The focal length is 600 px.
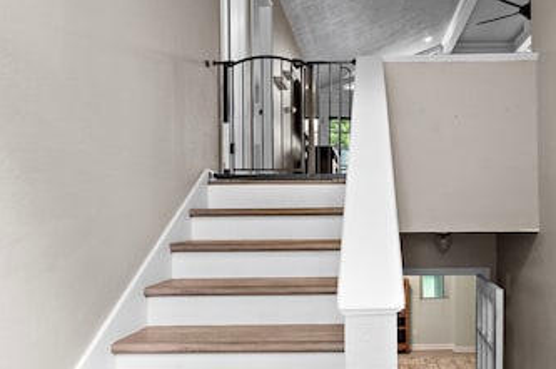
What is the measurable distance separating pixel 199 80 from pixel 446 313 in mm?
8037

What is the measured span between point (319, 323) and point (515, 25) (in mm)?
7374

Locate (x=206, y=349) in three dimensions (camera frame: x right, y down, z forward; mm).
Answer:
(-231, 549, 2005)

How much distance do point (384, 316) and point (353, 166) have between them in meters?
0.58

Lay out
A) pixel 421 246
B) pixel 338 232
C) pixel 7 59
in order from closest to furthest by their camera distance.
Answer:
pixel 7 59 < pixel 338 232 < pixel 421 246

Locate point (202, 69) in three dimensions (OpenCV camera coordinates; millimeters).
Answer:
(-407, -645, 3515)

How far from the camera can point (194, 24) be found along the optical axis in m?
3.33

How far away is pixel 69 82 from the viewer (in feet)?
6.28

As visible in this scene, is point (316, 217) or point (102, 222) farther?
point (316, 217)

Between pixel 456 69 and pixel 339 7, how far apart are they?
434 cm

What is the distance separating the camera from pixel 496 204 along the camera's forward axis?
3124 millimetres

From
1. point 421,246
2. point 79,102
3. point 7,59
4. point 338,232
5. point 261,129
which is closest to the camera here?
point 7,59

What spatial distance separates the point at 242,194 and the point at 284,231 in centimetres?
47

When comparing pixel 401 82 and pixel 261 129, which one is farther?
pixel 261 129

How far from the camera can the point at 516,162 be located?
3104 mm

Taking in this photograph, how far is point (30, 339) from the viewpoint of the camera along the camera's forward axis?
5.42ft

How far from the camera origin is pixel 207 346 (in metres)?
2.01

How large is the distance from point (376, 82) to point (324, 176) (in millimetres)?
1107

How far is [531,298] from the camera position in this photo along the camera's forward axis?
3.15m

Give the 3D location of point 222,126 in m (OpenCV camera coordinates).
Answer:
(-0.33, -0.37, 3.93)

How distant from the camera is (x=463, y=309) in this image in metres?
9.98

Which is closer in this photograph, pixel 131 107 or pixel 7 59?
pixel 7 59

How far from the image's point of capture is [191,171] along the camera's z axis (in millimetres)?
3166
